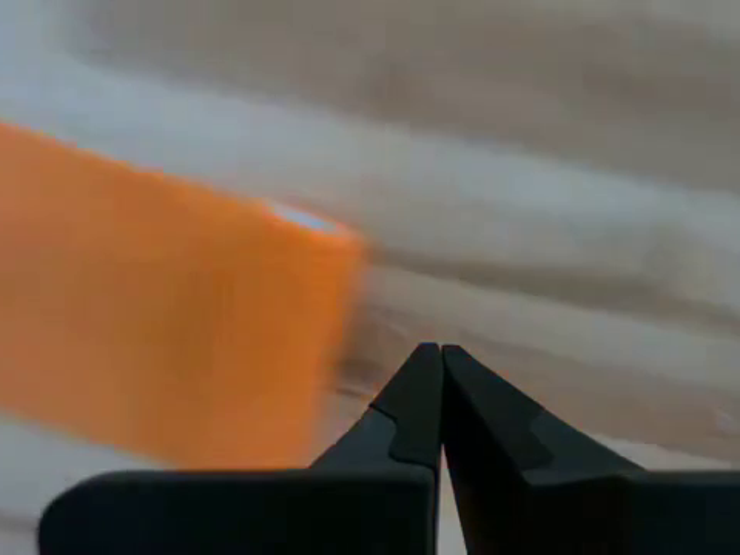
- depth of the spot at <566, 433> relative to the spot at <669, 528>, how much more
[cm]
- 3.1 cm
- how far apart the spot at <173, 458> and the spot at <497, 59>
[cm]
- 17.0 cm
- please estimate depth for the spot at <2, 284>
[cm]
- 17.0 cm
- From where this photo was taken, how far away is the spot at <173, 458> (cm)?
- 17.9 cm
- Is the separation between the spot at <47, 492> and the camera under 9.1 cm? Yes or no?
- no
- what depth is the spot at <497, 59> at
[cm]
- 14.2 cm
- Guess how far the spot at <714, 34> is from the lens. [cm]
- 13.6 cm
